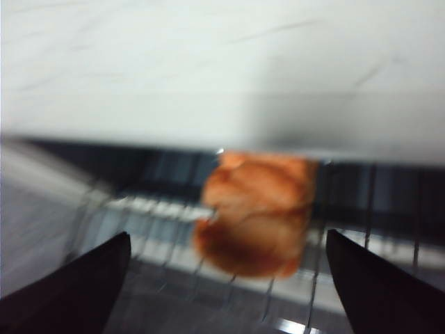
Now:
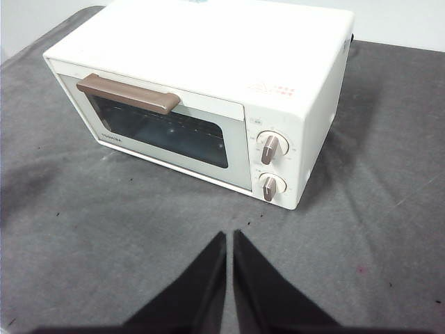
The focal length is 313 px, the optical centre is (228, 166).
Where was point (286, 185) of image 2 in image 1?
out of view
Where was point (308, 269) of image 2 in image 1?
out of view
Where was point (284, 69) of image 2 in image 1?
out of view
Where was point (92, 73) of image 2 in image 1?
out of view
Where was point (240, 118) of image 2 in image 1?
out of view
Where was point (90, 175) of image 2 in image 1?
hidden
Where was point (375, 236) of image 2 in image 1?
out of view
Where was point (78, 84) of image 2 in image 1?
out of view
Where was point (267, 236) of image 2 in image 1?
out of view
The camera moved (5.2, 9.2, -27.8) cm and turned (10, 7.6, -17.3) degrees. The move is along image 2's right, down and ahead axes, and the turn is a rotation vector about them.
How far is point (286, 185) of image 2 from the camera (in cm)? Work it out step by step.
Same point in image 1: out of view, so can't triangulate
Depth ≈ 39.1 cm
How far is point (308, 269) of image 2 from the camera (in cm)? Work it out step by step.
Same point in image 1: out of view, so can't triangulate
Depth ≈ 40.5 cm
